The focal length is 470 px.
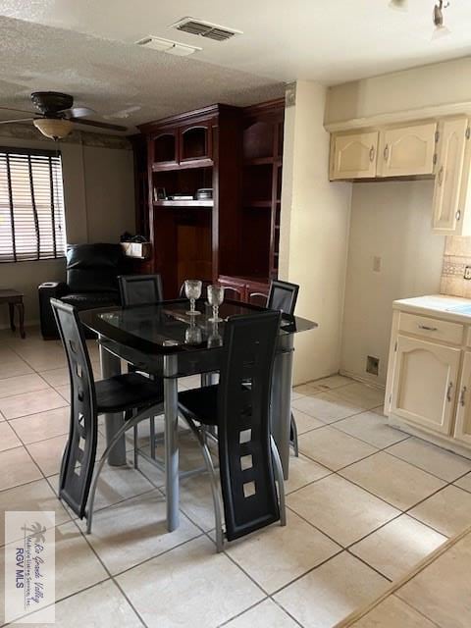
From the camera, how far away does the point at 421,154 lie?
3039mm

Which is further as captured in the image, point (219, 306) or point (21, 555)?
point (219, 306)

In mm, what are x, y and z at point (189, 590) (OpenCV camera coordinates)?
(-179, 1083, 1828)

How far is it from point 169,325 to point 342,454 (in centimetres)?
136

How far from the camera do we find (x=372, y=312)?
12.7ft

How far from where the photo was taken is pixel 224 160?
163 inches

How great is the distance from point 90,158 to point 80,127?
0.57 m

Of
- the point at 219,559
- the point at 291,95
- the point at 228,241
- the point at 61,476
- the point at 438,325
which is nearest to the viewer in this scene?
the point at 219,559

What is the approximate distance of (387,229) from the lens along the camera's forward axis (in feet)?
12.1

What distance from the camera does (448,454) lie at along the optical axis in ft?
9.56

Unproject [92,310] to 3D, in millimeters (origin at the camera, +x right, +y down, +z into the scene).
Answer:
(-869, -21, 2838)

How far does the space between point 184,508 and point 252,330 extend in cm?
106

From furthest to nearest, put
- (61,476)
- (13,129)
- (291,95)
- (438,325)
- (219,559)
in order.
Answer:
(13,129) > (291,95) > (438,325) > (61,476) > (219,559)

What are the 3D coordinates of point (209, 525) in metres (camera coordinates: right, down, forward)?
(-0.12, 1.01, 2.22)

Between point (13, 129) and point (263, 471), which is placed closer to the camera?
point (263, 471)

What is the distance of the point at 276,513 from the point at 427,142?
7.97 feet

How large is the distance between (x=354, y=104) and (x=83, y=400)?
2.77 meters

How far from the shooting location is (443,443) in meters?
2.97

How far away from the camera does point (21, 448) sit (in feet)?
9.43

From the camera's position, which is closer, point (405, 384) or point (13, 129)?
point (405, 384)

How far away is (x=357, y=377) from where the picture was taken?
4.10m

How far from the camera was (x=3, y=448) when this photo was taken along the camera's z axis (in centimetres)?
287

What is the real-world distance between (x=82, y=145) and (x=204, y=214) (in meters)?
1.79
